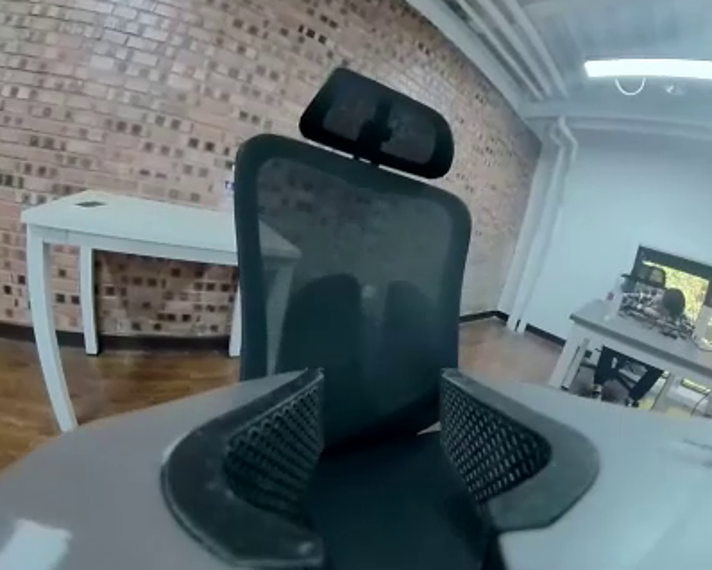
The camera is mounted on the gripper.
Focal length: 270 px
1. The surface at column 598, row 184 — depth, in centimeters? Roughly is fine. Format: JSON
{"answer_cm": 208}
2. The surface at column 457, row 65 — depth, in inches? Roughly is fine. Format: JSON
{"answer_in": 59}
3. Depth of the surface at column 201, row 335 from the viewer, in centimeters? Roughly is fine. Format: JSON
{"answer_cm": 132}
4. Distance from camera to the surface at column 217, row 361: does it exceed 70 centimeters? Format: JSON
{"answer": true}
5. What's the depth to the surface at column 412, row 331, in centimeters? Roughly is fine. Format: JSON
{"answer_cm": 51}
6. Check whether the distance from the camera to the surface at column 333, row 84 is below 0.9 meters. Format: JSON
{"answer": true}
